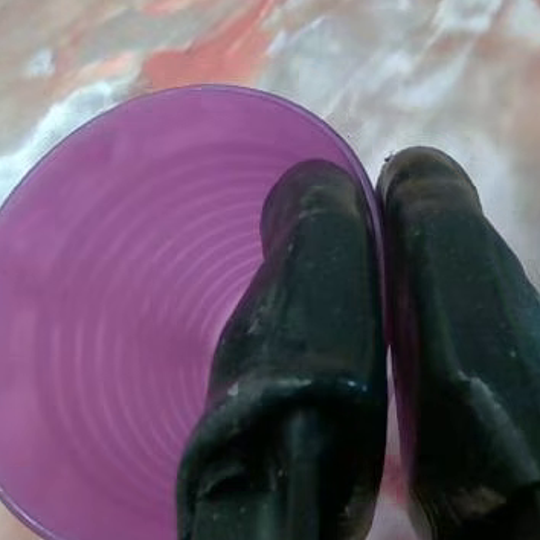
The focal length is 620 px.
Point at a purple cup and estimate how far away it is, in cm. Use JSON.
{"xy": [119, 313], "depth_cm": 12.4}
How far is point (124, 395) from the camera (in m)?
0.119
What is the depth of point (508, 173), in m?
0.191
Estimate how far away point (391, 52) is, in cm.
23.8
